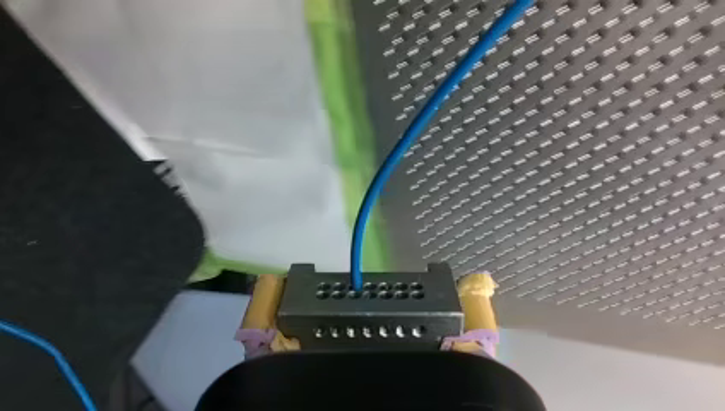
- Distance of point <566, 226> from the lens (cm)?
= 47.0
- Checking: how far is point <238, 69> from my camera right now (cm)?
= 48.6
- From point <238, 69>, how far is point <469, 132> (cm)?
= 22.4
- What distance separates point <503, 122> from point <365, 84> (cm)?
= 12.0
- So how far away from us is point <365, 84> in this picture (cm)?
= 43.9
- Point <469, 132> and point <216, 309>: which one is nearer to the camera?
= point <469, 132>
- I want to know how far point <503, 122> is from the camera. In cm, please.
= 41.7
